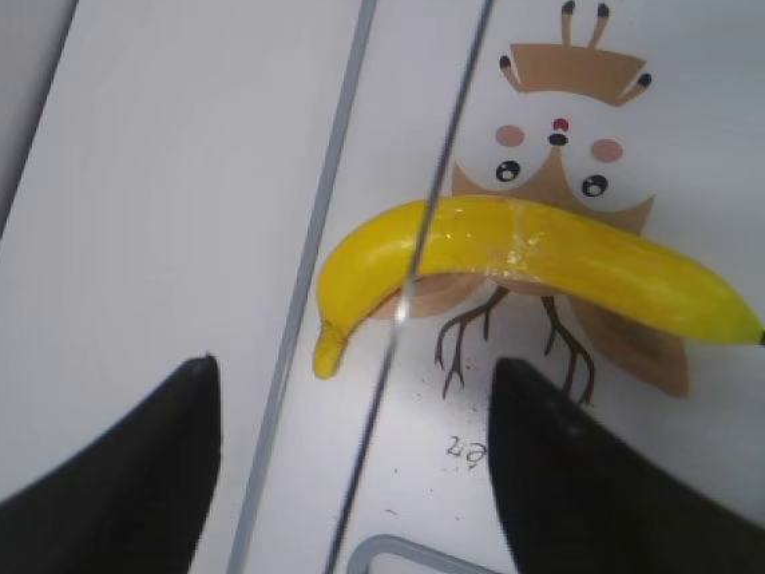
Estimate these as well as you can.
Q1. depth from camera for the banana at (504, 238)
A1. 0.279 metres

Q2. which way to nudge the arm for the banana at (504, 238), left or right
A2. right

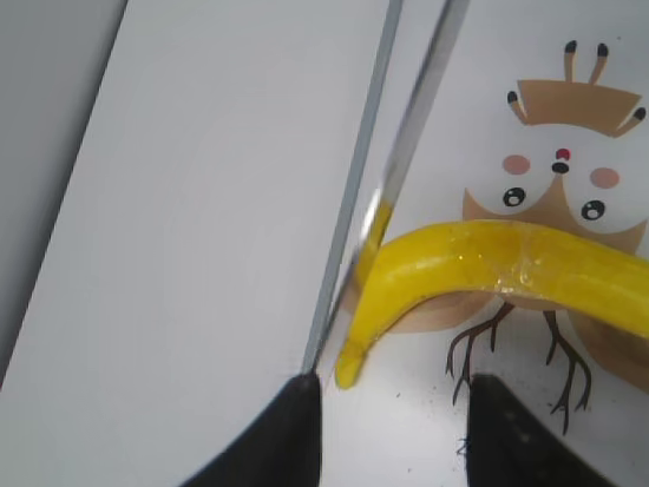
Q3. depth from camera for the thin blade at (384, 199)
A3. 0.319 metres

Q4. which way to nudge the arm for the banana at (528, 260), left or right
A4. right

